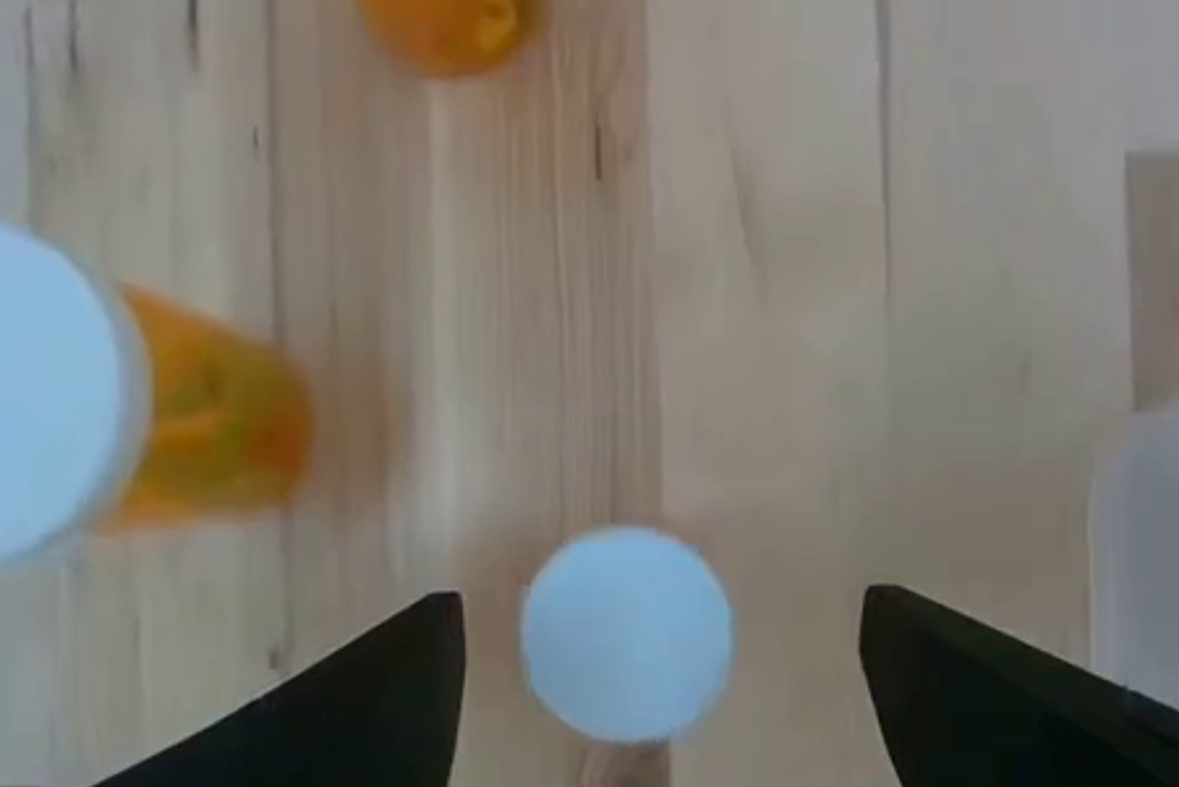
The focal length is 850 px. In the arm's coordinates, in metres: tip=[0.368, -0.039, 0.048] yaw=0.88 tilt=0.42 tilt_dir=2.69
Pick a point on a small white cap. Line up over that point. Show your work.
Small white cap: at (628, 641)
Going straight down, the gripper lands at: (658, 627)
Error right in the image: about -0.004 m
Error up in the image: about -0.001 m
Image right, in the arm's axes = (cos(yaw), sin(yaw)) = (cos(0.88), sin(0.88)) = (0.637, 0.771)
Image up, in the arm's axes = (-sin(yaw), cos(yaw)) = (-0.771, 0.637)
Move = error right * image right + error up * image up = -0.004 * (0.637, 0.771) + (-0.001) * (-0.771, 0.637) = (-0.002, -0.004) m
New position = tip + move = (0.368, -0.039) + (-0.002, -0.004) = (0.366, -0.043) m
Distance to move = sqrt((-0.002)^2 + (-0.004)^2) = 0.004 m
Lined up already (within 0.02 m)? 0.004 < 0.02, so yes
